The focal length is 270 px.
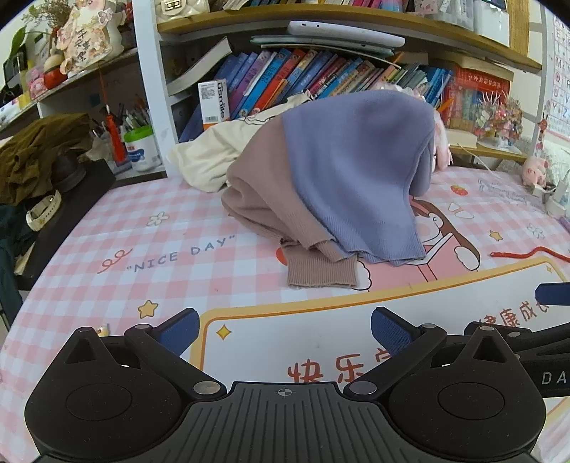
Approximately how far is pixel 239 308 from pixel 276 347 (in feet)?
0.20

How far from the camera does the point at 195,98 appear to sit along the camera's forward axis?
55.5 cm

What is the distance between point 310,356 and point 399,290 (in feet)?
0.40

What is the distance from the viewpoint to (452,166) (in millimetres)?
512

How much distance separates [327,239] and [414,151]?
14.1cm

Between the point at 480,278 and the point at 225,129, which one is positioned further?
the point at 225,129

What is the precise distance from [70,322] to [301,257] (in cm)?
30.8

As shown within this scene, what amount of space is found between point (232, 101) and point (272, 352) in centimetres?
51.1

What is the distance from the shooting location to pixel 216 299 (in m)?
0.27

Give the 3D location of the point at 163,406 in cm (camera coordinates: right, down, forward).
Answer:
(-2.7, 3.6, 4.7)

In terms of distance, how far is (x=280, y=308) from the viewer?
0.856ft

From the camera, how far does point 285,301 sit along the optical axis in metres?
0.27

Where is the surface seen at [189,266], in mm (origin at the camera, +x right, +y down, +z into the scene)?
(-119, 26, 314)

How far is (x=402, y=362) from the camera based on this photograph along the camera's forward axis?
68 millimetres

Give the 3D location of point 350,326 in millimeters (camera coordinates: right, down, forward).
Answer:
(61, 76, 239)

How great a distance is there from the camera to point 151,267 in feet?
1.04

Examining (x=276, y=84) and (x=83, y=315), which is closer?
(x=83, y=315)

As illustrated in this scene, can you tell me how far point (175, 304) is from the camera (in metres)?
0.27

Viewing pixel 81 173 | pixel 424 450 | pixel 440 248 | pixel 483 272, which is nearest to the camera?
pixel 424 450

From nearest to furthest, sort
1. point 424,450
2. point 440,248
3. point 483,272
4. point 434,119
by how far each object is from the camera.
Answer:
point 424,450 < point 434,119 < point 483,272 < point 440,248

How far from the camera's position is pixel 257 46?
46.2 cm

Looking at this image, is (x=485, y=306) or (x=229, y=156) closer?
(x=485, y=306)

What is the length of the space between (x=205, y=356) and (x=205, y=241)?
0.17m
